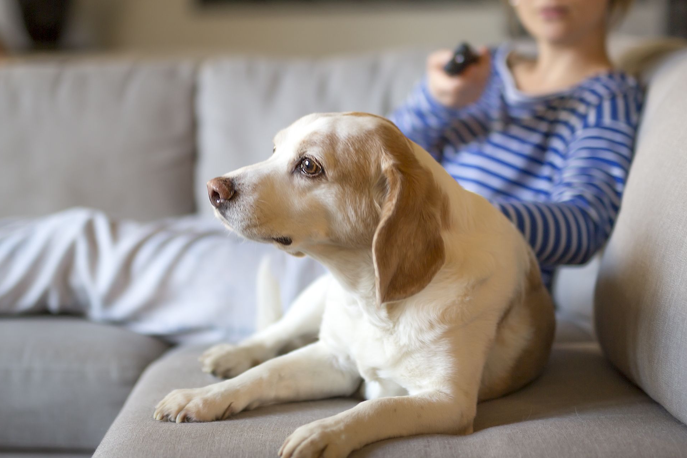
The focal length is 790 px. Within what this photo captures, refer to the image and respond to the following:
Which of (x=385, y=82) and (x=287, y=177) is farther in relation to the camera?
(x=385, y=82)

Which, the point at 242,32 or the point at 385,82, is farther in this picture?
the point at 242,32

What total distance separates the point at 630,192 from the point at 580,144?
0.23m

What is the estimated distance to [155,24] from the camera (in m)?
4.78

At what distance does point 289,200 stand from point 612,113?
76 centimetres

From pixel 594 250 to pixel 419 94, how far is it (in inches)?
20.0

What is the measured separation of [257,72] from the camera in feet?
6.85

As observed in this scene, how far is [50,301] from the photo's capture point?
5.36 ft

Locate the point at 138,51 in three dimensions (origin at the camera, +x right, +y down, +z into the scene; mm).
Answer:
(-1254, -1085, 4742)

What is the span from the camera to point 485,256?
111cm

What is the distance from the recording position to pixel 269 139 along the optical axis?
198 cm

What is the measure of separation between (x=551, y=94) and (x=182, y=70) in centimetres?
101

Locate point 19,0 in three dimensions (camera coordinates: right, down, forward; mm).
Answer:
(-1865, -1317, 4405)

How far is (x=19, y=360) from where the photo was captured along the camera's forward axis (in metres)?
1.41

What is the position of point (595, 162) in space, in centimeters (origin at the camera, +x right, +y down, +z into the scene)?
(45, -12, 145)

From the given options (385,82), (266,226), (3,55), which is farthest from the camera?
(3,55)

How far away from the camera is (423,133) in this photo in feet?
5.52

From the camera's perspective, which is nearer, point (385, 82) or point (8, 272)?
point (8, 272)

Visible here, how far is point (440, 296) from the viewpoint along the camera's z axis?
108cm

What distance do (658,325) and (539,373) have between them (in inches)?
9.3

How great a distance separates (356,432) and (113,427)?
35 centimetres

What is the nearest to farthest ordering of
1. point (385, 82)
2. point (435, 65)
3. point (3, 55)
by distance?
point (435, 65) < point (385, 82) < point (3, 55)

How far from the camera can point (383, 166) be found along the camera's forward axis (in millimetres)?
1024
